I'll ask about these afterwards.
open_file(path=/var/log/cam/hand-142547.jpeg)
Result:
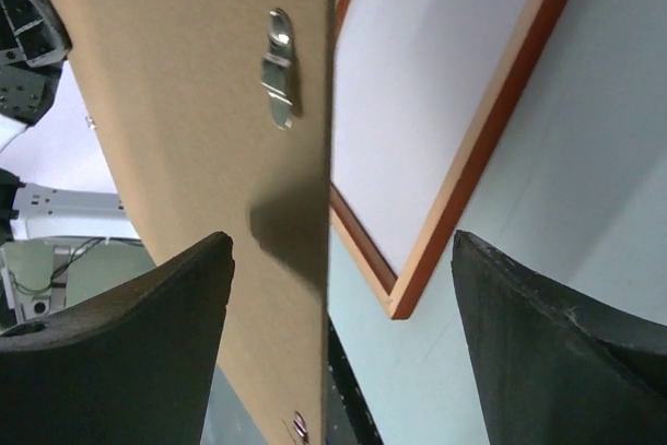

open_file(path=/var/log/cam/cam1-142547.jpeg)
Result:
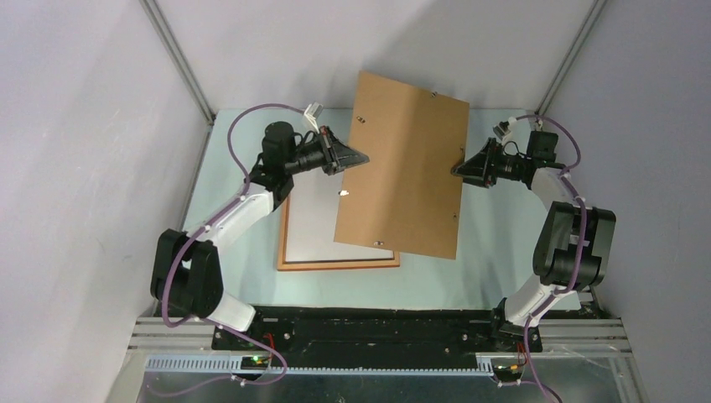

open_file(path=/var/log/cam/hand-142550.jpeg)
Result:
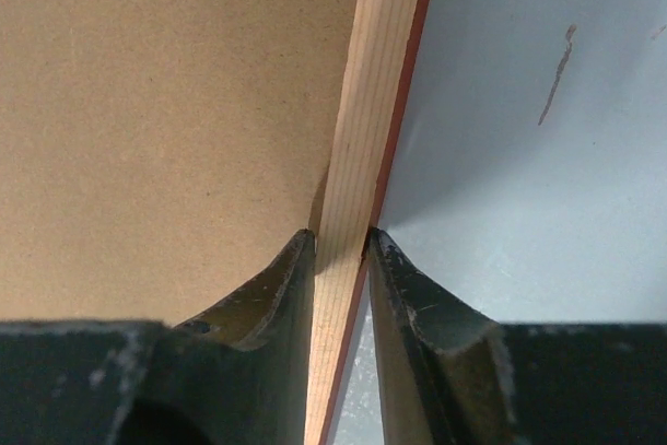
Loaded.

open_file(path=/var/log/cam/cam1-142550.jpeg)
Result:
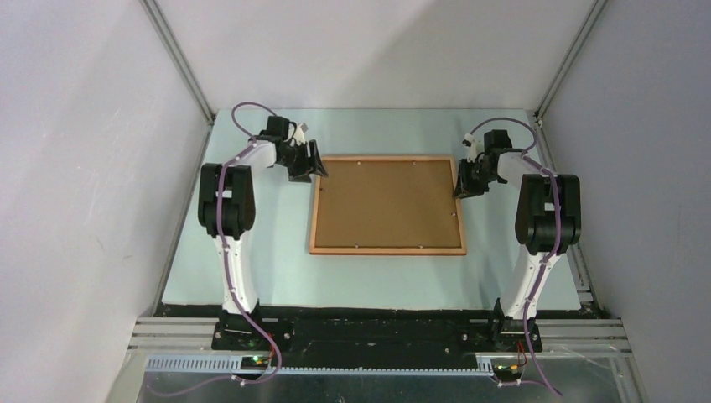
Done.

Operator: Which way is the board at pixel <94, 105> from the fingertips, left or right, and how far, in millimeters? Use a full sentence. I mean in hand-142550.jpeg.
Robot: The lateral shift required before the jaws line up with the board at pixel <94, 105> is 88 mm left.
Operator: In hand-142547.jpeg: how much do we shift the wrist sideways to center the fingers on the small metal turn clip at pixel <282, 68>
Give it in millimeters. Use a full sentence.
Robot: In the left-right direction, the small metal turn clip at pixel <282, 68> is displaced from the claw by 12 mm left.
